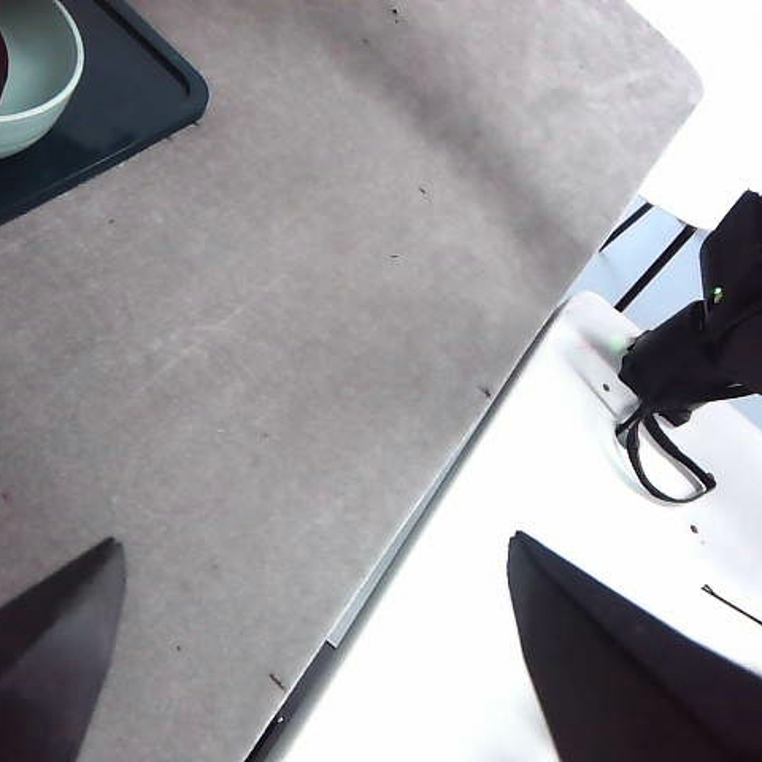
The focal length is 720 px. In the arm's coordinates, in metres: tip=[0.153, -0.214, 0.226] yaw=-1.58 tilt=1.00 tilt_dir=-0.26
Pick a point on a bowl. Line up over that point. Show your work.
Bowl: at (40, 30)
Going straight down, the gripper lands at: (133, 734)
Offset right in the picture ≈ -0.103 m
Offset up in the picture ≈ 0.322 m
Picture right, in the arm's axes = (cos(yaw), sin(yaw)) = (cos(-1.58), sin(-1.58)) = (-0.009, -1.000)
Picture up, in the arm's axes = (-sin(yaw), cos(yaw)) = (1.000, -0.009)
Move = offset right × picture right + offset up × picture up = -0.103 × (-0.009, -1.000) + 0.322 × (1.000, -0.009) = (0.323, 0.100) m
Target = tip + move = (0.153, -0.214) + (0.323, 0.100) = (0.476, -0.114) m
Distance to move = √(0.323² + 0.100²) = 0.338 m
Already lined up (within 0.02 m)? 0.338 ≥ 0.02, so no
